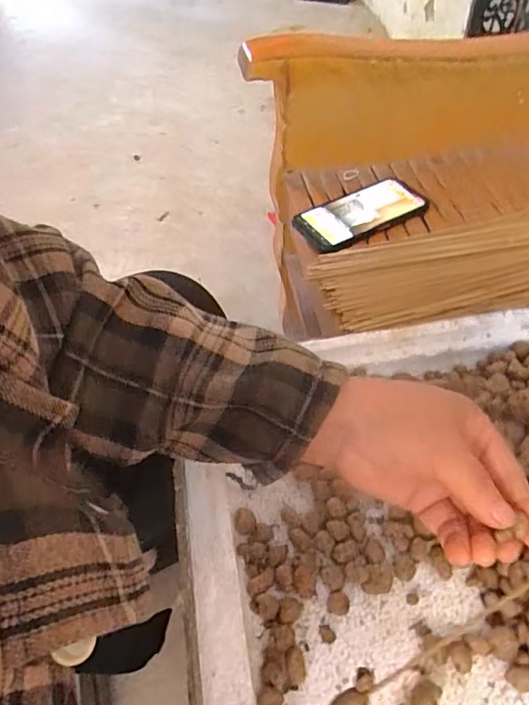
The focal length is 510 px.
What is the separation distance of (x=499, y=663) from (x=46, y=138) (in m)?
1.86

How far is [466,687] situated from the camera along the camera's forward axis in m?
0.31

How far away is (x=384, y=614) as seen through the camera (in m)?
0.34

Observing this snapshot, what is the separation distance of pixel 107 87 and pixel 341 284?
5.368 feet

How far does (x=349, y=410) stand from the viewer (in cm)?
27.2

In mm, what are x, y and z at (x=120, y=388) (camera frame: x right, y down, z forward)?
(-78, 19, 279)

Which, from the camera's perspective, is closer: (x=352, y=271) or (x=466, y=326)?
(x=466, y=326)

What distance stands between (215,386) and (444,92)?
60.8 cm

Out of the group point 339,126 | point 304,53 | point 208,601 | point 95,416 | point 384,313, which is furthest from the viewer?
point 339,126

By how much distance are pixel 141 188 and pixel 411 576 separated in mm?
1297

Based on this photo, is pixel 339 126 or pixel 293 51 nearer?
pixel 293 51

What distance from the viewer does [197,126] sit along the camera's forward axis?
63.36 inches

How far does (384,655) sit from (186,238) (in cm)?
107.7

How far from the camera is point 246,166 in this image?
141.7cm

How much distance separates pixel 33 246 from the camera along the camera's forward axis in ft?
0.86

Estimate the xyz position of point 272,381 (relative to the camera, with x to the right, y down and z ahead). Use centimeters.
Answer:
(0.4, 1.5, 27.2)

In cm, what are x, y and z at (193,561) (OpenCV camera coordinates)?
(-4.6, 13.5, 33.0)

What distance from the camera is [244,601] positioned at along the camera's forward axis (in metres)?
0.34

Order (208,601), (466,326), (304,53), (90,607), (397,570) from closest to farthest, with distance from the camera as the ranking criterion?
(90,607) < (208,601) < (397,570) < (466,326) < (304,53)

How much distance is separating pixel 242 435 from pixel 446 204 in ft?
1.68

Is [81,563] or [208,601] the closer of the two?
[81,563]

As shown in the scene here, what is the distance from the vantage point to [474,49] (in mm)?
663

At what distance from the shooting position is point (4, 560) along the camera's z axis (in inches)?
6.01
